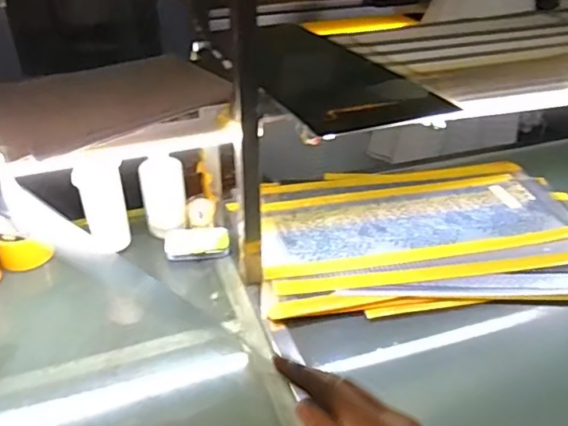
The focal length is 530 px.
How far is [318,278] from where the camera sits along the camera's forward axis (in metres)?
0.874

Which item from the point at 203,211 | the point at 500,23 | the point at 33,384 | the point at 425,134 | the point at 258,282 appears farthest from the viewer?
the point at 425,134

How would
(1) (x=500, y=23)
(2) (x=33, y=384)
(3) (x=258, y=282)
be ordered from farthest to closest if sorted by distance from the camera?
(1) (x=500, y=23)
(3) (x=258, y=282)
(2) (x=33, y=384)

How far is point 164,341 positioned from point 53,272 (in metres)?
0.288

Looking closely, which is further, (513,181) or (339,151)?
(339,151)

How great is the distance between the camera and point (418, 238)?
0.973m

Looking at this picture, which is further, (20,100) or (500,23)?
(500,23)

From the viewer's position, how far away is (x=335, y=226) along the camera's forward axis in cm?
100.5

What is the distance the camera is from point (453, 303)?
0.842 metres

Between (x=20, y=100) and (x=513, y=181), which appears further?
(x=513, y=181)

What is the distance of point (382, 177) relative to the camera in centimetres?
117.4

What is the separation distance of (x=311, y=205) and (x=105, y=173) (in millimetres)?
411

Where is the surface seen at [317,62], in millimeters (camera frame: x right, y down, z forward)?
(129, -594, 2114)

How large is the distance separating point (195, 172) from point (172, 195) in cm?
12.0

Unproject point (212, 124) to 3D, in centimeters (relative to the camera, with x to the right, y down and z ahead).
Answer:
(-10.0, -12.3, 73.3)

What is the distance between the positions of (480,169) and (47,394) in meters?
0.962

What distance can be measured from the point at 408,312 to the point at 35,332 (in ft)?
1.816

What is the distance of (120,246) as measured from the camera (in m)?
0.938

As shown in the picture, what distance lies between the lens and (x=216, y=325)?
789 millimetres

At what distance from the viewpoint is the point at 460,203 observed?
3.502 ft

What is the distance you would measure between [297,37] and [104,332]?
1.612m

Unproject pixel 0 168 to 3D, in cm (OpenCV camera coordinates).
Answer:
(-44.2, -6.9, 80.1)

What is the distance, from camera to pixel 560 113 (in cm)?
221.1
